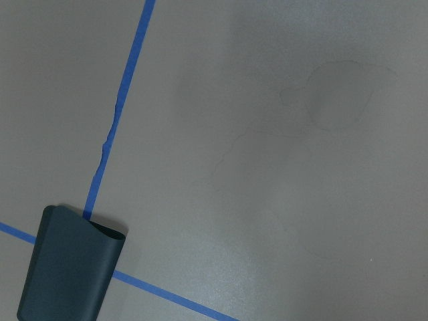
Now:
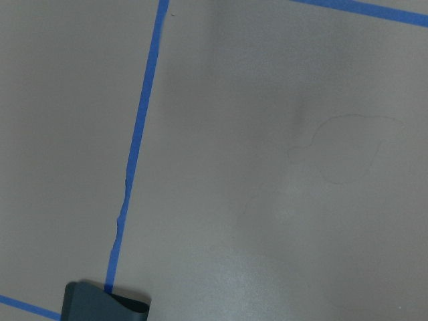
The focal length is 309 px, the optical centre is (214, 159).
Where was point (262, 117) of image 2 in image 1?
[259, 54]
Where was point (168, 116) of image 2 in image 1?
[165, 43]
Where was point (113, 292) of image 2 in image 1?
[91, 219]
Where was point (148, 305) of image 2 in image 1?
[124, 235]
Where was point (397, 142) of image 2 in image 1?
[389, 93]
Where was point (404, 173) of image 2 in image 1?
[391, 125]
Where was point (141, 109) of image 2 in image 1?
[139, 33]
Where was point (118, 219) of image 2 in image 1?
[103, 145]
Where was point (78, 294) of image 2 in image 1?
[56, 218]
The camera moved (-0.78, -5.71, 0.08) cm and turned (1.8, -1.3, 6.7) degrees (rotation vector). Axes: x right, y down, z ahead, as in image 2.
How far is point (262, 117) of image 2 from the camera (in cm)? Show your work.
In image 1: (259, 54)
Lens distortion: small
Corrected for the turn = (259, 54) rotated by (-1.8, 1.3, -6.7) degrees = (254, 60)
Shift in y = 60 − 117 = -57 px
Pixels from centre = 60 − 159 = -99 px
Depth = (focal length × move down − pixels from centre × move ahead) / shift = (309 × (-5.71) − (-99) × 0.08) / (-57) = (-1764.39 − (-7.92)) / (-57) = -1756.47 / (-57) = 30.8 cm
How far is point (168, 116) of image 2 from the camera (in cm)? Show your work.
In image 1: (165, 43)
Lens distortion: small
Corrected for the turn = (165, 43) rotated by (-1.8, 1.3, -6.7) degrees = (160, 60)
Shift in y = 60 − 116 = -56 px
Pixels from centre = 60 − 159 = -99 px
Depth = (focal length × move down − pixels from centre × move ahead) / shift = (309 × (-5.71) − (-99) × 0.08) / (-56) = (-1764.39 − (-7.92)) / (-56) = -1756.47 / (-56) = 31.4 cm
